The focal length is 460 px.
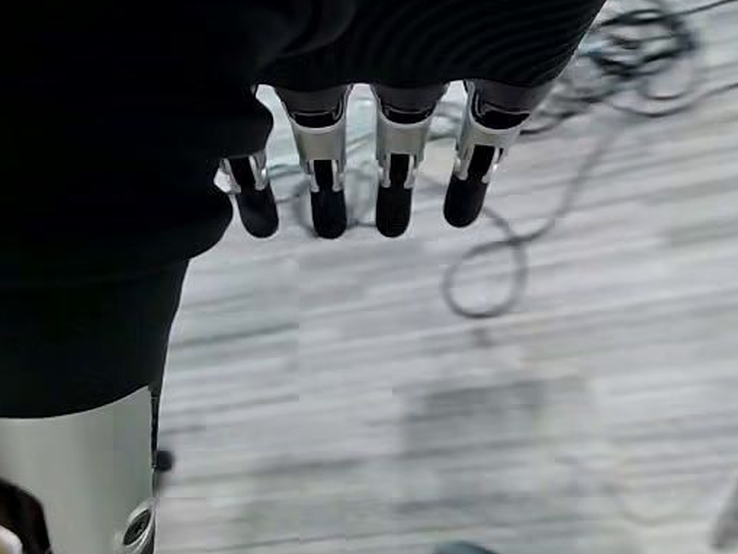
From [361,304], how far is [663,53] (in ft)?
2.333

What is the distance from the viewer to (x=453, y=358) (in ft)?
2.125

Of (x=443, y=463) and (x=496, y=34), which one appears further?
(x=443, y=463)

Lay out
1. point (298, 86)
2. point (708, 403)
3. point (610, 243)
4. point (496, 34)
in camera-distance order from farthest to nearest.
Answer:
point (610, 243) → point (708, 403) → point (298, 86) → point (496, 34)

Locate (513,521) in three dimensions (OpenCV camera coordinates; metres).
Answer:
(0.173, 0.292, 0.532)

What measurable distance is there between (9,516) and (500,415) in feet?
1.959

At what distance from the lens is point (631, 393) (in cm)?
57.9

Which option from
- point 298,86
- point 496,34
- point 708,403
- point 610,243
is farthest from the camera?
point 610,243

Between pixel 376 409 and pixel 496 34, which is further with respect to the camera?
pixel 376 409

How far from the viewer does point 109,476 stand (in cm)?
6.7

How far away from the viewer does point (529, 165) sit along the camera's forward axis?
2.603 ft

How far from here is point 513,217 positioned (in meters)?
0.748

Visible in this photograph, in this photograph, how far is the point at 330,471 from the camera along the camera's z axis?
60.1 cm

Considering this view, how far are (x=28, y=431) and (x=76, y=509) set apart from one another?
1.5cm

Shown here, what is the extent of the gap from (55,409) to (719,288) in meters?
0.765

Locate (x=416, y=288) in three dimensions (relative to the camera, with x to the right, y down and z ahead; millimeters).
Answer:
(74, 18, 718)

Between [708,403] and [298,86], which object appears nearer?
[298,86]

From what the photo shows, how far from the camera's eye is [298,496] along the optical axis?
593 millimetres

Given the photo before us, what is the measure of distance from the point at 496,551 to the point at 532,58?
57.1 centimetres

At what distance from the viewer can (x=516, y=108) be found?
0.125m

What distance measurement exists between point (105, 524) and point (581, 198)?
786 mm

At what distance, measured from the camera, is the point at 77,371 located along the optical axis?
59 millimetres

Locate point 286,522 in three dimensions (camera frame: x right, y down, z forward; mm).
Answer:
(-107, 320, 581)
